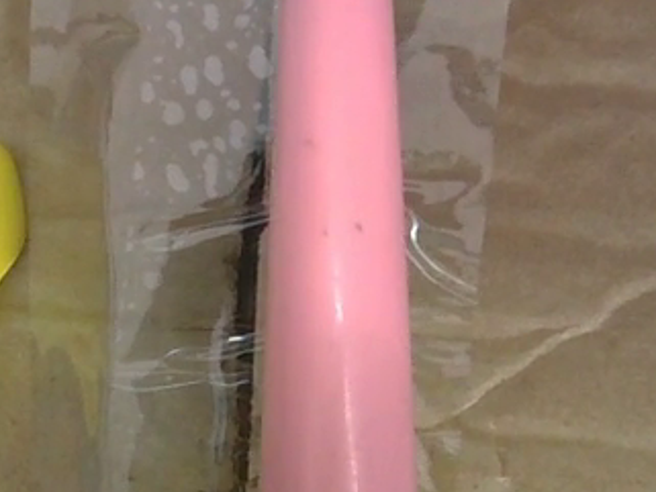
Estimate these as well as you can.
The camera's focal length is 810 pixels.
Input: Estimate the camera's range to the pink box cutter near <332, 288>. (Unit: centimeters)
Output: 6.3
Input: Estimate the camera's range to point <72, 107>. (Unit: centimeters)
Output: 10.3
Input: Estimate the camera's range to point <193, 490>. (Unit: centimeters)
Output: 10.3
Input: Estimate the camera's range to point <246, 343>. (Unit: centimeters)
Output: 10.2
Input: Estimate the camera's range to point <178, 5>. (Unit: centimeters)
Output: 10.2
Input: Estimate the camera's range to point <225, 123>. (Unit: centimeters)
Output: 10.2
